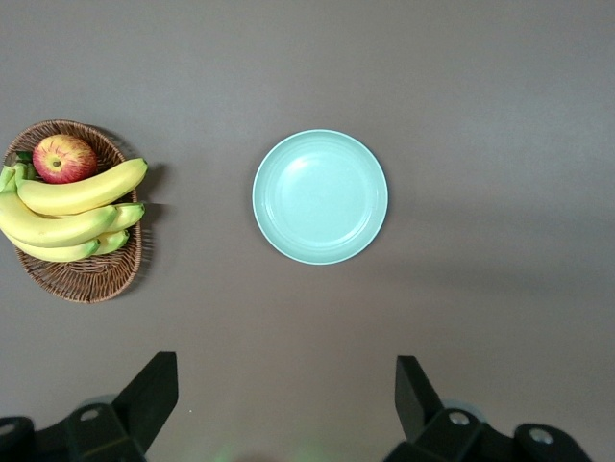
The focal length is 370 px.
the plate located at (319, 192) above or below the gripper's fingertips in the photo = above
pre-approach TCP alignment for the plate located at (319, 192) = 23mm right, 92mm up
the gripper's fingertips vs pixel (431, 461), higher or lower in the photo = higher
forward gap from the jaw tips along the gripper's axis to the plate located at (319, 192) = 415mm
